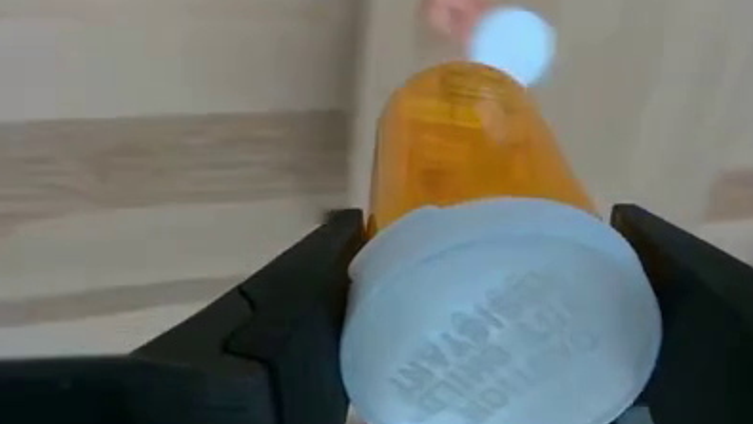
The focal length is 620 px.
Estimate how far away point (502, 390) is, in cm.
8.4
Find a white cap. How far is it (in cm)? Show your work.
Pixel: (502, 341)
Edge pixels: (345, 330), (660, 330)
Size in pixels = 660 − 345 = 315 px
Physical size ≈ 4.3 cm
Depth = focal length × physical size / size in pixels = 620 × 4.3 / 315 = 8.5 cm
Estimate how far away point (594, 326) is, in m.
0.081
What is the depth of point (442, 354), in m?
0.081
